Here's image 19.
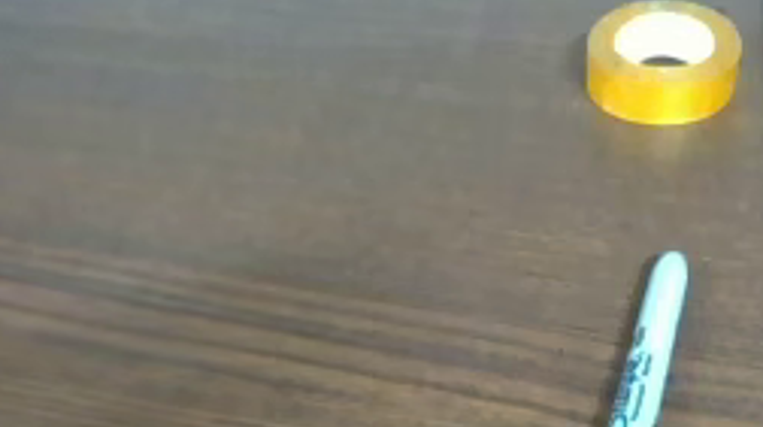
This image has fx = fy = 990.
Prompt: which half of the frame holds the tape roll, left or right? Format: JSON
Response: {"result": "right"}

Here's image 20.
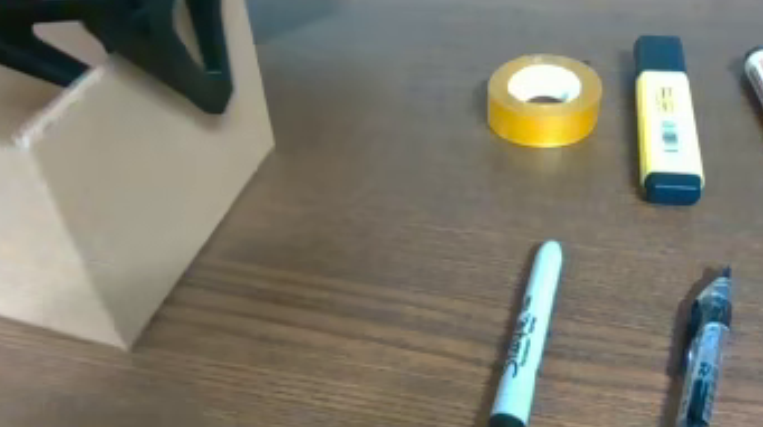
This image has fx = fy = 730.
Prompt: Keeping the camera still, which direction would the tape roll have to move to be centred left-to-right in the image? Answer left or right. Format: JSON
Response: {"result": "left"}

